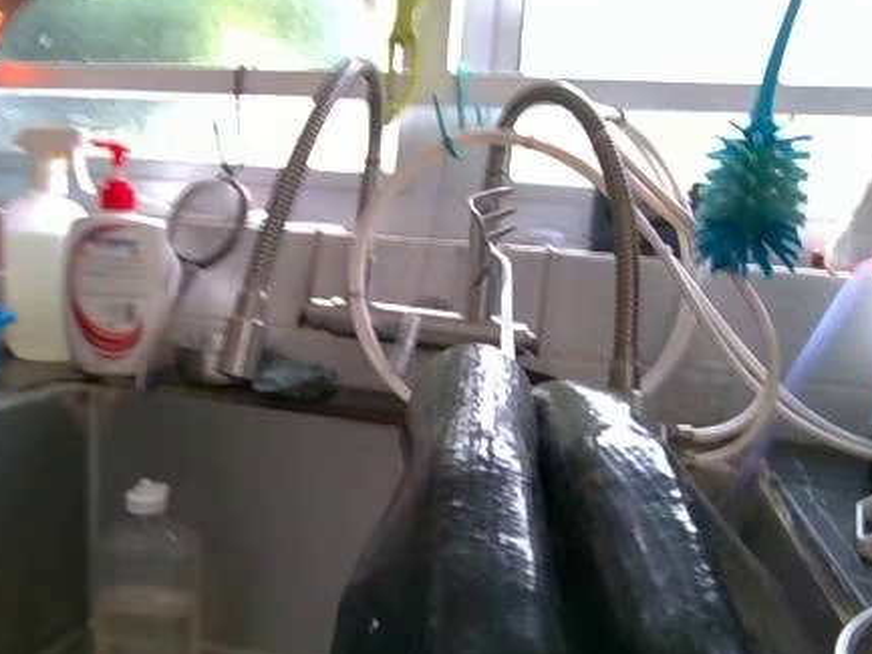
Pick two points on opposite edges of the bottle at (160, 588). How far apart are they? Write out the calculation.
True size ≈ 7.8 cm
Edges: (95, 588), (198, 588)
Size in the image = 198 − 95 = 103 px
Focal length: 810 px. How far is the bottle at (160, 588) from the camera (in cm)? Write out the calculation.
Distance from the camera = focal length × true size / size in the image = 810 × 7.8 / 103 = 61.3 cm
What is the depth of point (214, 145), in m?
0.725
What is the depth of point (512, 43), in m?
0.710
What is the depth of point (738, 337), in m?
0.523
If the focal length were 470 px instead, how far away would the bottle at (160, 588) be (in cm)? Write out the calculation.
Distance from the camera = focal length × true size / size in the image = 470 × 7.8 / 103 = 35.6 cm
